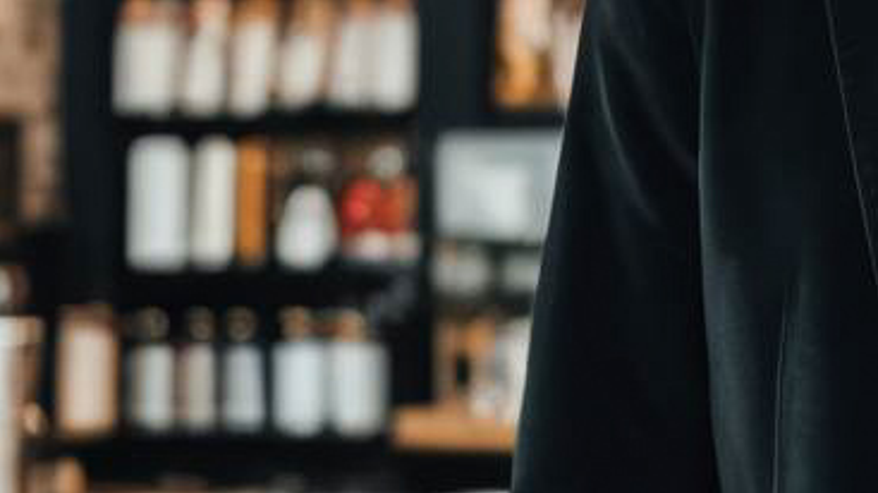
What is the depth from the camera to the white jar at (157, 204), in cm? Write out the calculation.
Edges: (157, 135), (157, 272)
Physical size parallel to the image plane ≈ 29.6 cm
Size in the image = 272 - 135 = 137 px
Focal length ≈ 2760 px
Depth = focal length · physical size / size in the image = 2760 · 29.6 / 137 = 596.3 cm
